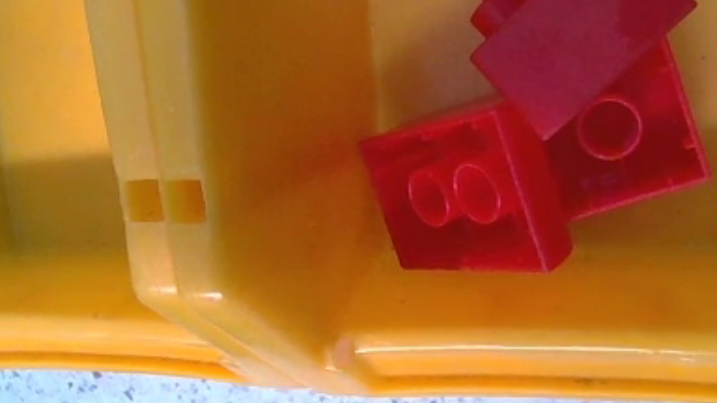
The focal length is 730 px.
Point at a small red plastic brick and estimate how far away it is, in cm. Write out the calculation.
Pixel: (462, 180)
Endpoints: (442, 116), (490, 270)
Span in the image = √((490 - 442)² + (270 - 116)²) = 161 px
Physical span ≈ 3.2 cm
Distance from the camera = focal length · physical span / span in the image = 730 · 3.2 / 161 = 14.5 cm
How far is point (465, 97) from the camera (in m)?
0.18
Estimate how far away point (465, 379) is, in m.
0.16
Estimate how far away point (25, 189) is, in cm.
21.8
